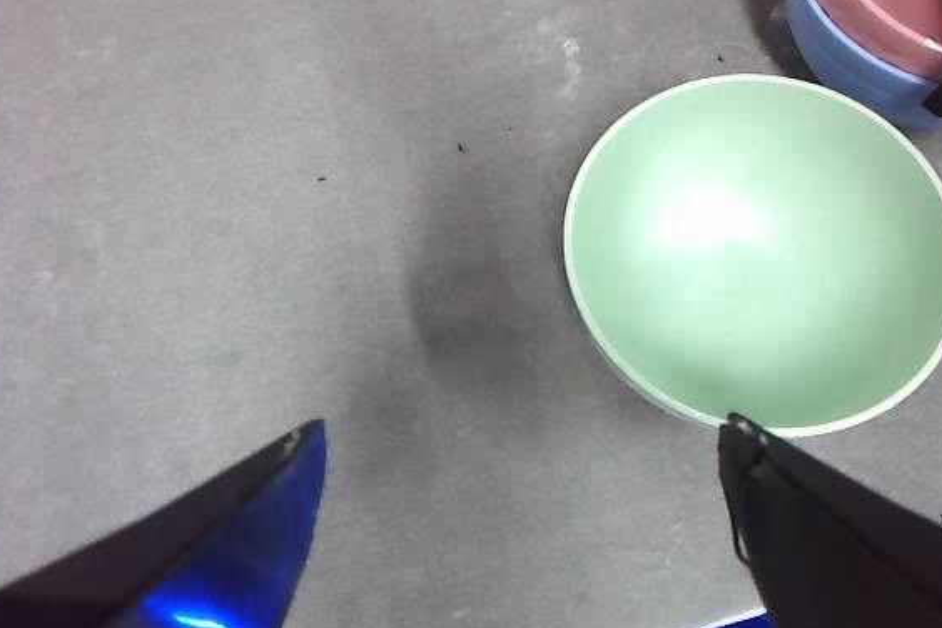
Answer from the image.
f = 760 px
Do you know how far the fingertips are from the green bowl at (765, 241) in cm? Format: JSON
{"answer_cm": 25.5}
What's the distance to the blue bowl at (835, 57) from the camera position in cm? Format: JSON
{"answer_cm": 33.5}
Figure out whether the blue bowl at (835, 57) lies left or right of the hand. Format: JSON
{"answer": "right"}
